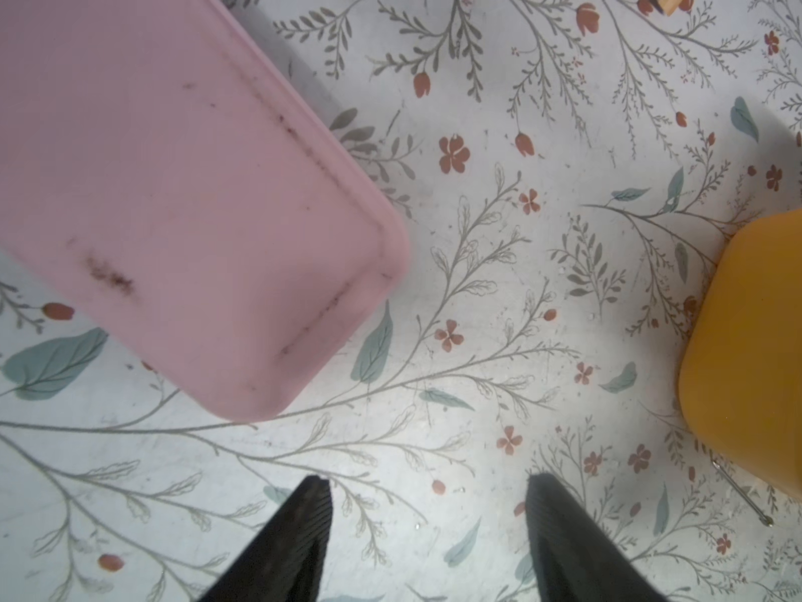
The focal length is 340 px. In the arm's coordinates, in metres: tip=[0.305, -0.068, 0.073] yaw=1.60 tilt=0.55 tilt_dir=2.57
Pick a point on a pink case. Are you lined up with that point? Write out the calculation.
Pink case: at (142, 159)
Where the gripper would land: (381, 417)
Error right in the picture: about -0.074 m
Error up in the picture: about 0.089 m
Picture right, in the arm's axes = (cos(yaw), sin(yaw)) = (cos(1.60), sin(1.60)) = (-0.029, 1.000)
Picture up, in the arm's axes = (-sin(yaw), cos(yaw)) = (-1.000, -0.029)
Move = error right * picture right + error up * picture up = -0.074 * (-0.029, 1.000) + 0.089 * (-1.000, -0.029) = (-0.087, -0.077) m
Goal = tip + move = (0.305, -0.068) + (-0.087, -0.077) = (0.218, -0.145) m
Length of the move = sqrt((-0.087)^2 + (-0.077)^2) = 0.116 m
Lined up (within 0.02 m)? 0.116 >= 0.02, so no
